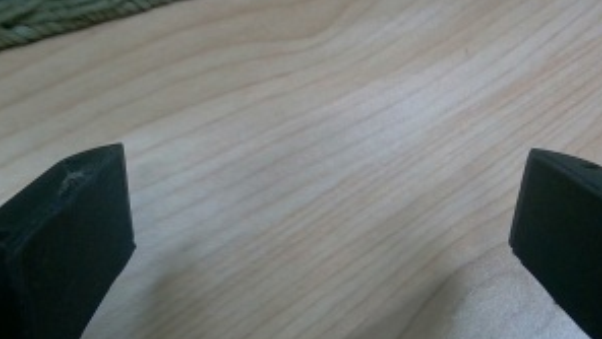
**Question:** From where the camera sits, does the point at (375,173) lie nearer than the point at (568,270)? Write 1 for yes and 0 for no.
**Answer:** 0

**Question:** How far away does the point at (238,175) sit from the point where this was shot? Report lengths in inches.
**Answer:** 4.8 inches.

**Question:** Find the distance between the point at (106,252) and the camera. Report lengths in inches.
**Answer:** The depth is 3.3 inches.

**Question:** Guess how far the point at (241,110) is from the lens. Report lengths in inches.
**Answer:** Depth: 5.2 inches.

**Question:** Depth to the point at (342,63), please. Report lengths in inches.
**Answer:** That's 5.6 inches.

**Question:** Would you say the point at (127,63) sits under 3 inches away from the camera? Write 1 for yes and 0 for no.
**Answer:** 0

